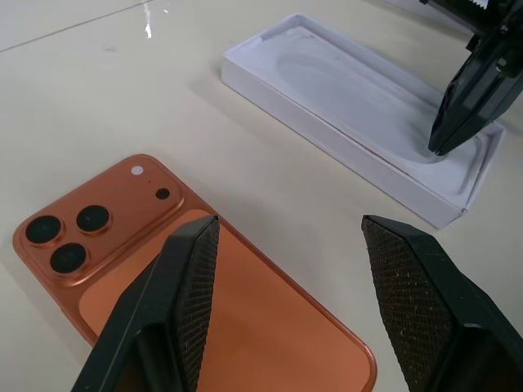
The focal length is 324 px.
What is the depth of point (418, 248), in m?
0.073
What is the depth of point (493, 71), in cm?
17.5
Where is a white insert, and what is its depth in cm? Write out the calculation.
Location: (367, 90)
Opposite edges: (256, 41), (477, 175)
Size in pixels = √((477 - 256)² + (175 - 41)²) = 258 px
True size ≈ 17.6 cm
Depth = focal length × true size / size in pixels = 324 × 17.6 / 258 = 22.1 cm
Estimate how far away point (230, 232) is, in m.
0.159
